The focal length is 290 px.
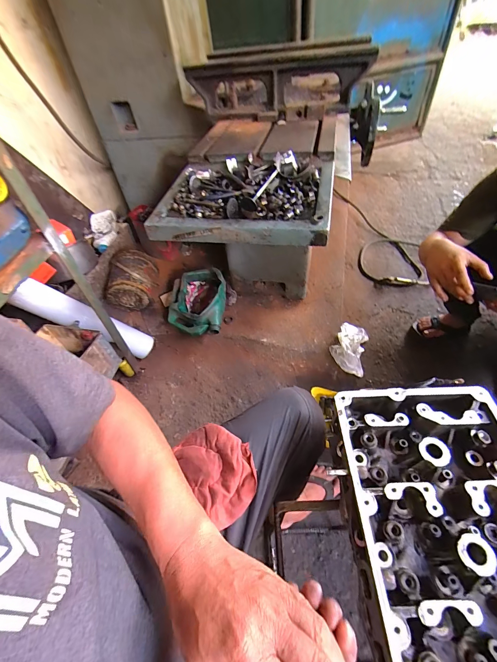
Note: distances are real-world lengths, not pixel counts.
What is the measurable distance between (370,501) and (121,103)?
4.908ft

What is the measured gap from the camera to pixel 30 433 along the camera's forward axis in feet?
0.817

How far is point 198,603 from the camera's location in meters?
0.214

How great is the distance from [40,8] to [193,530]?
1.542 m

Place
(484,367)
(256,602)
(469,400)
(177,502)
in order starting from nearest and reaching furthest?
(256,602) → (177,502) → (469,400) → (484,367)

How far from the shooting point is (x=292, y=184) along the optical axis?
0.665 metres

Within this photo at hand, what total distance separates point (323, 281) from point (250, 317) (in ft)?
1.260

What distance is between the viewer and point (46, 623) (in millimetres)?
191

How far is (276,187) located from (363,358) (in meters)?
0.732

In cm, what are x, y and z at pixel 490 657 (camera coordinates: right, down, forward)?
(23.7, 32.0, 28.1)

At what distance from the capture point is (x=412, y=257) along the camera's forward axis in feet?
4.857

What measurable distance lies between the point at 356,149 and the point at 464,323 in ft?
4.828

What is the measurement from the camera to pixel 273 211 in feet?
1.991

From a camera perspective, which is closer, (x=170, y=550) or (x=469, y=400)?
(x=170, y=550)

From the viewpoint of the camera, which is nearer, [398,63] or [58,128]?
[58,128]

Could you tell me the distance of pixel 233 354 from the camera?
1.132m

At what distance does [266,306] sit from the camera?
1243 mm

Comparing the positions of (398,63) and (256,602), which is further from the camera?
(398,63)

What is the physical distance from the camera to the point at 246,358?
43.99 inches

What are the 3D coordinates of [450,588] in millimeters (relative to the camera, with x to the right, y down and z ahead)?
(218, 279, 311)

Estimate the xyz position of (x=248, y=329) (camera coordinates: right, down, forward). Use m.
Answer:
(0.001, -0.005, 1.169)

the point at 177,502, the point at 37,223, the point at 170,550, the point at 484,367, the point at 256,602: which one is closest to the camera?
the point at 256,602

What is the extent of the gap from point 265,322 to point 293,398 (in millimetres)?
699
